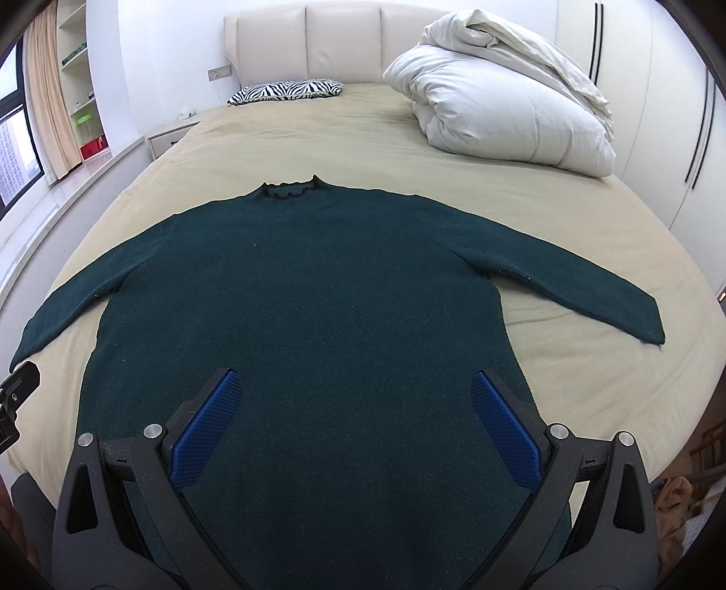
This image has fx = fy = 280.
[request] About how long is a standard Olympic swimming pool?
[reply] 50 metres
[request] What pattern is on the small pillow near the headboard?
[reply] It has a black and white zebra-stripe pattern.
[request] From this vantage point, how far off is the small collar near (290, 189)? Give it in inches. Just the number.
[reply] 16.3
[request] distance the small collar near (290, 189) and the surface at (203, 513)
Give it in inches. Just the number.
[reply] 16.7
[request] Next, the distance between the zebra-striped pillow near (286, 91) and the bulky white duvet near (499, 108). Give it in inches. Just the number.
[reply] 43.9
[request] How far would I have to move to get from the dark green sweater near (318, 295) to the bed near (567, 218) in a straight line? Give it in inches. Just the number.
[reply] 18.6
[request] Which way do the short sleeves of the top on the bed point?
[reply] The top actually has long sleeves, and they are spread out to the left and right.
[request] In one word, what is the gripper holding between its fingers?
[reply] Nothing
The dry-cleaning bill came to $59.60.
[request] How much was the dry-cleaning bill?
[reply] $59.60
